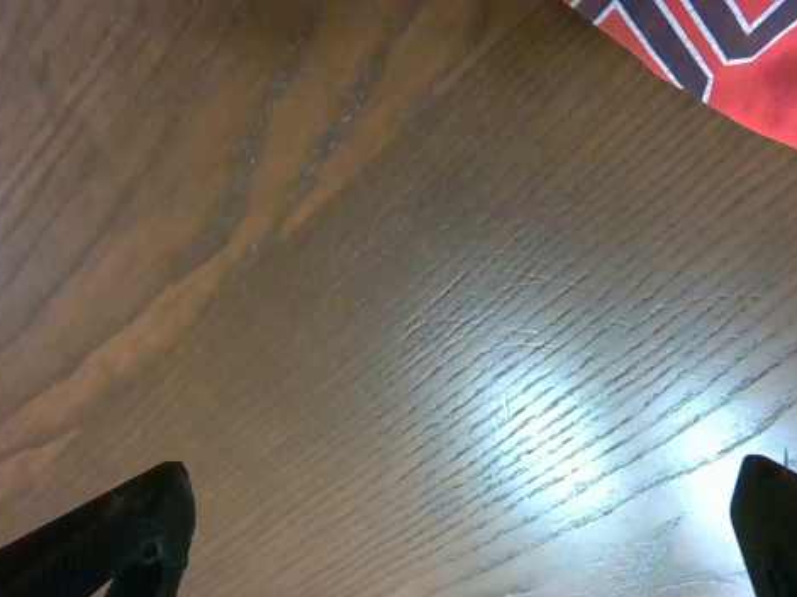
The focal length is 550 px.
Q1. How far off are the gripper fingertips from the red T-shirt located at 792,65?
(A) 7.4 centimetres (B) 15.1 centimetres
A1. B

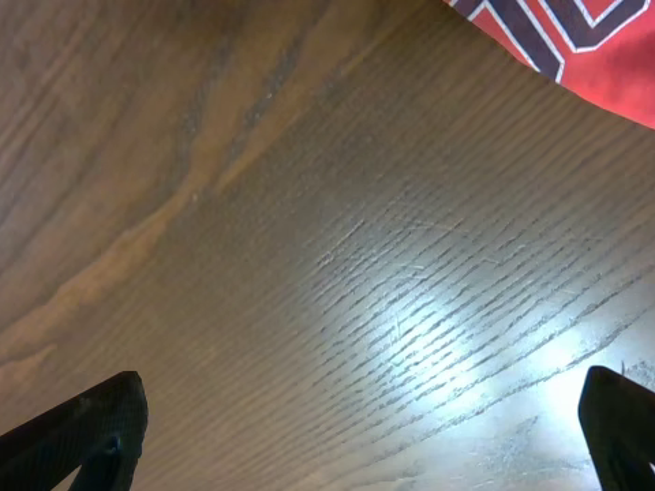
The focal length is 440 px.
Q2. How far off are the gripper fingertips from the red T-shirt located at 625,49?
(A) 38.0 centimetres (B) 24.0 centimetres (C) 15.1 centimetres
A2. C

